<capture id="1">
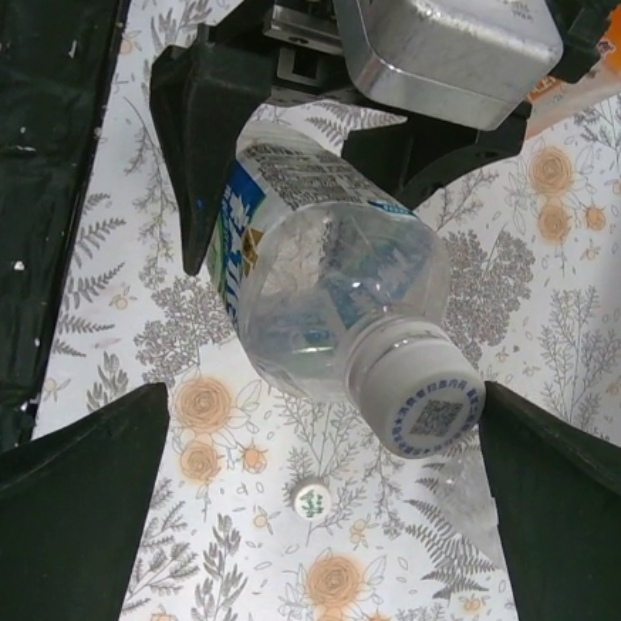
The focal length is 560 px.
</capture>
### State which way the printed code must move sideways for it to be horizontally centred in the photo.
left

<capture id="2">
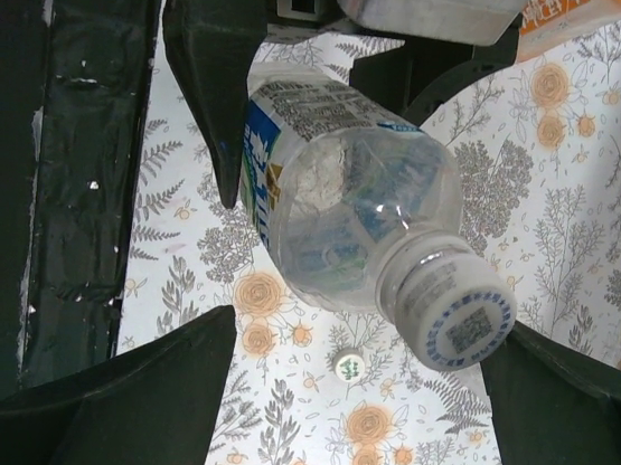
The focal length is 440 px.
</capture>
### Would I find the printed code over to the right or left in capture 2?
right

